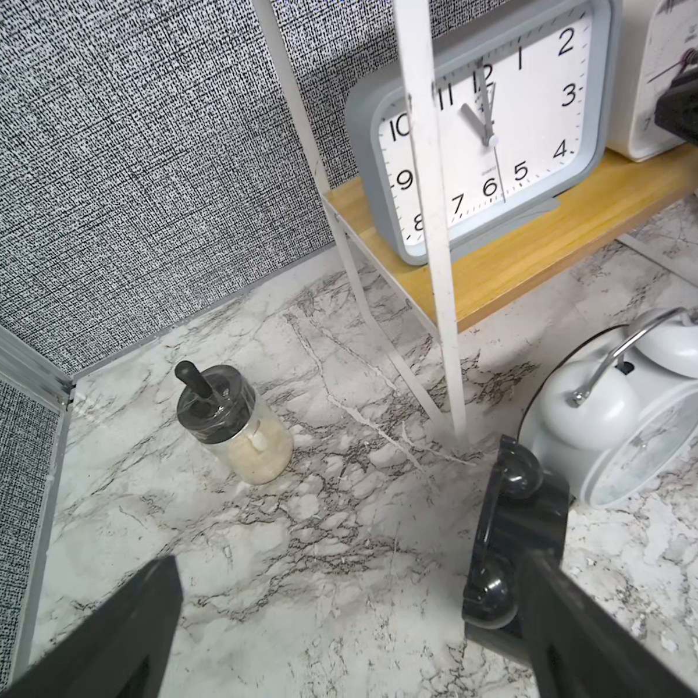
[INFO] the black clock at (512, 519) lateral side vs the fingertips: Right
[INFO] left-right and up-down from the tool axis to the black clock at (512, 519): Right: 9.2 cm and down: 8.0 cm
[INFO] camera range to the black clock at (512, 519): 21.0 cm
